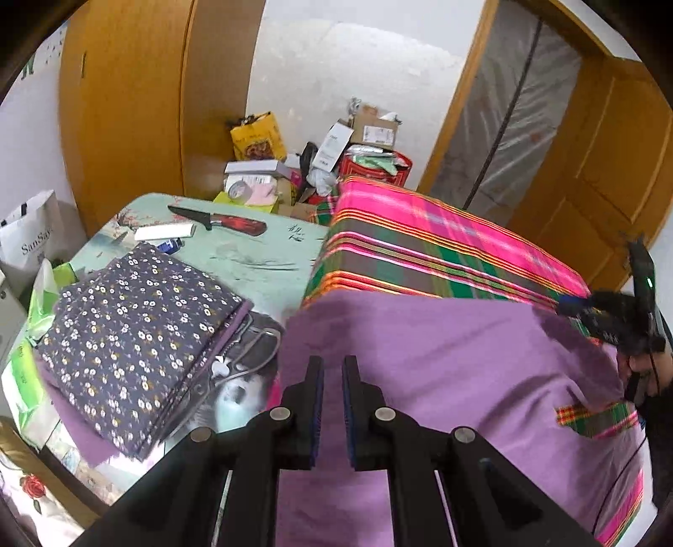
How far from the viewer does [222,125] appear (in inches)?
33.15

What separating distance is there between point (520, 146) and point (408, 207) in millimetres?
1495

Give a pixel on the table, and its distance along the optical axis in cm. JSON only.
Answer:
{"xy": [261, 261], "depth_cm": 43.3}

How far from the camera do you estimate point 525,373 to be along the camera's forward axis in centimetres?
21.7

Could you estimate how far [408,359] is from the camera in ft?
0.675

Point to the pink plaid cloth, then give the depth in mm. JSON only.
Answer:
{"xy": [442, 240], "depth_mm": 375}

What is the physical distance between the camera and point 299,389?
0.298 feet

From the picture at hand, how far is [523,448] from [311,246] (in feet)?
1.499

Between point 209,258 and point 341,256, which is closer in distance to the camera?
point 341,256

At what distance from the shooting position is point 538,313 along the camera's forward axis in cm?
30.1

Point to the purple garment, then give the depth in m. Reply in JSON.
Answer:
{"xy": [442, 362], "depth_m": 0.211}

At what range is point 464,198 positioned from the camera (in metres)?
1.495

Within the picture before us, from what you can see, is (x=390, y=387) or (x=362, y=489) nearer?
(x=362, y=489)

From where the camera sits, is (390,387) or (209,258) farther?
(209,258)

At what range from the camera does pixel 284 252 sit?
461mm

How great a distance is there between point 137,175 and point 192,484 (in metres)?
1.027

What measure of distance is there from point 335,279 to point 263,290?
168 mm

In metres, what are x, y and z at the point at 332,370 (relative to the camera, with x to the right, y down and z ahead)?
(-0.002, 0.058, 0.191)

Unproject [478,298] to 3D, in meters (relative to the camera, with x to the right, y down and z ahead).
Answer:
(0.189, 0.005, 0.301)

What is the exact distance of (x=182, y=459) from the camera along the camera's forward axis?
52 mm
